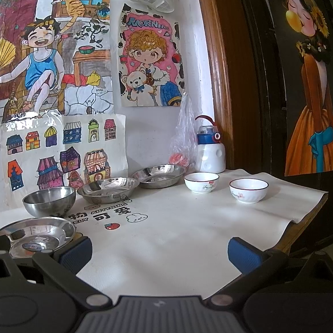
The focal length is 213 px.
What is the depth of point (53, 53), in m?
0.461
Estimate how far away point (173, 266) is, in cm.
25.6
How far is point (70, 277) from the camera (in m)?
0.066
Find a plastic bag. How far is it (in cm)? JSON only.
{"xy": [183, 137], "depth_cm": 66.0}
